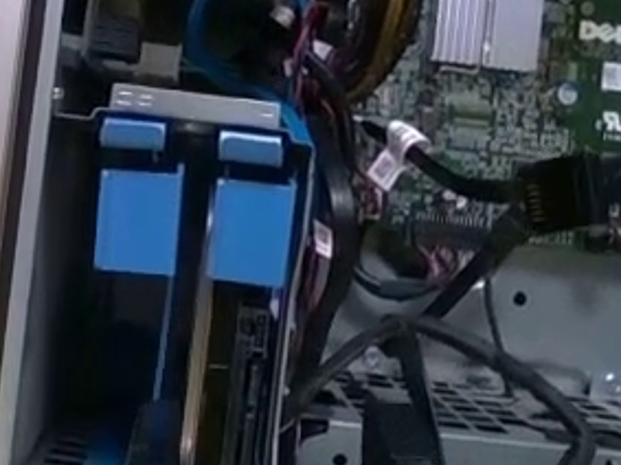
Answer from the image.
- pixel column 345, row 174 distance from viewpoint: 26.4 centimetres
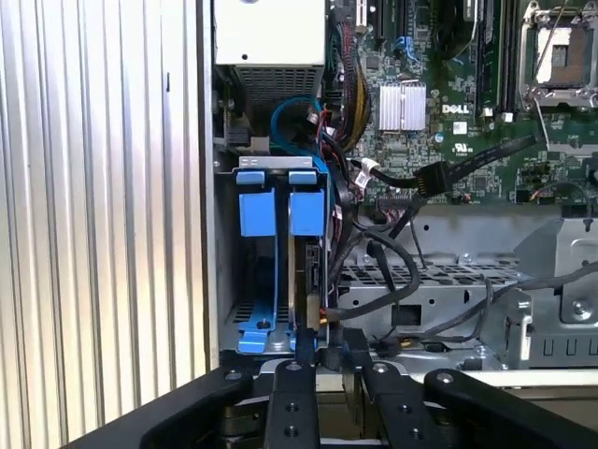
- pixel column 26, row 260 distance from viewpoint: 37.2 centimetres
